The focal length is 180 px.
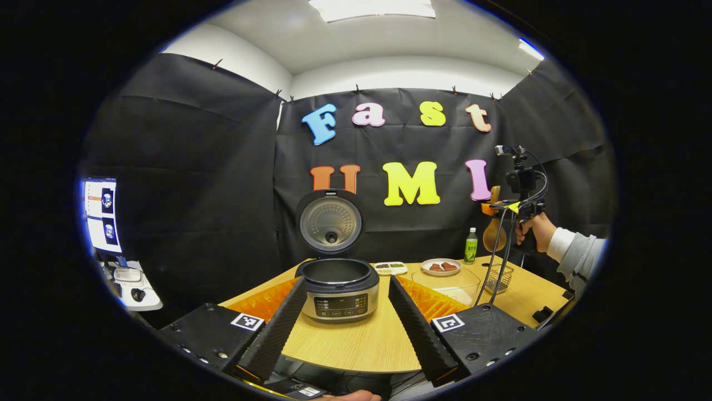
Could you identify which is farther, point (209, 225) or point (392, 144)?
point (392, 144)

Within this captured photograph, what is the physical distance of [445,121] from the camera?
0.991 m

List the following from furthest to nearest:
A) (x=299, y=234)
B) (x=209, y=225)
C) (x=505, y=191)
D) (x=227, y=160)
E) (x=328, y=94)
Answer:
(x=328, y=94) > (x=505, y=191) > (x=227, y=160) > (x=209, y=225) > (x=299, y=234)

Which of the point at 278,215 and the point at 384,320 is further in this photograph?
the point at 278,215

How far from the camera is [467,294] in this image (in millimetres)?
406

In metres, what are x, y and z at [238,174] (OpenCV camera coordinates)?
(-0.674, -0.190, 0.841)

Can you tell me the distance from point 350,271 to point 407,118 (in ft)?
3.627

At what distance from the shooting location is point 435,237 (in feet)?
3.218

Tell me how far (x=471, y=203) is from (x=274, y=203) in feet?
4.165

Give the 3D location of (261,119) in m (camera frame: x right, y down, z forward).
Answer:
(-0.646, -0.648, 0.954)

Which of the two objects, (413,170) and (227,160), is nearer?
(227,160)

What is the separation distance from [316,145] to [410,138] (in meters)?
0.628

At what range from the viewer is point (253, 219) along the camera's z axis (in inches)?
36.58

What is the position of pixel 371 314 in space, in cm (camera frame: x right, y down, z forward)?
(4.4, 35.6, 40.6)

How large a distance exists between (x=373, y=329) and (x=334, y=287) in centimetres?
16.8

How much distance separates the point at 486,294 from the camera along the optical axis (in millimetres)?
388

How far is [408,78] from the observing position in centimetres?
107.6

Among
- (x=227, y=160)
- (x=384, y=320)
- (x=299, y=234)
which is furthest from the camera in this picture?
(x=227, y=160)

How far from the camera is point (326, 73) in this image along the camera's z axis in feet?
5.398

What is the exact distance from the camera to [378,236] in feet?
3.401

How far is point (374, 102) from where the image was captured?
1.073 metres

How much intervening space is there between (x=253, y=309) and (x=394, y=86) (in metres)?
1.541

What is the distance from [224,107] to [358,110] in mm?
904
